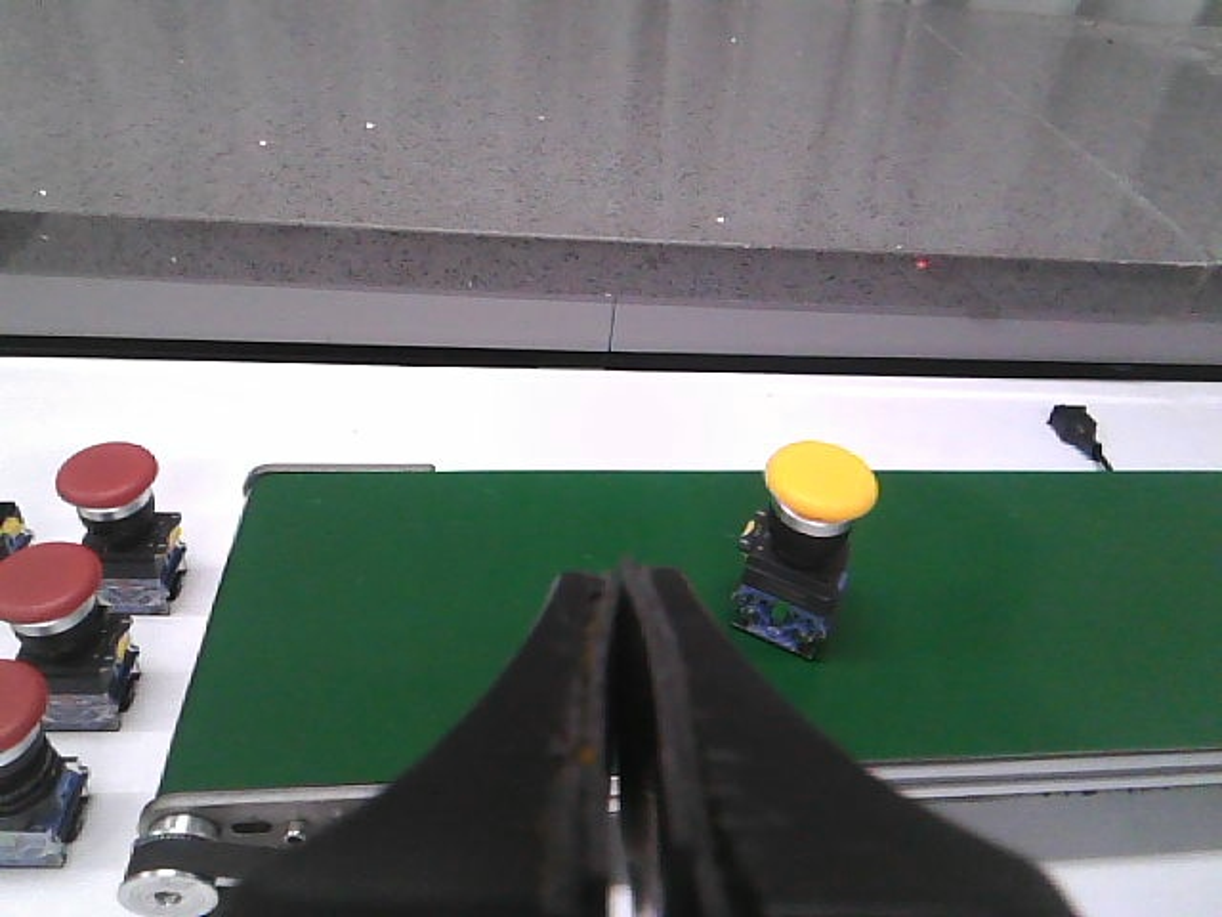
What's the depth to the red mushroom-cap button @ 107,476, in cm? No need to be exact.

The camera is 39 centimeters from the red mushroom-cap button @ 107,476.

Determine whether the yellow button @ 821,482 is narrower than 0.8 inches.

no

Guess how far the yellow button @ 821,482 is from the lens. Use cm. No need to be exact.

Estimated at 32 centimeters.

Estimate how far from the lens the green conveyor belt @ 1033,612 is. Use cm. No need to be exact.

Depth: 38 centimeters.

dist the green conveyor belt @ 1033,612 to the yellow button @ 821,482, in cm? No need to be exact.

~12 centimeters

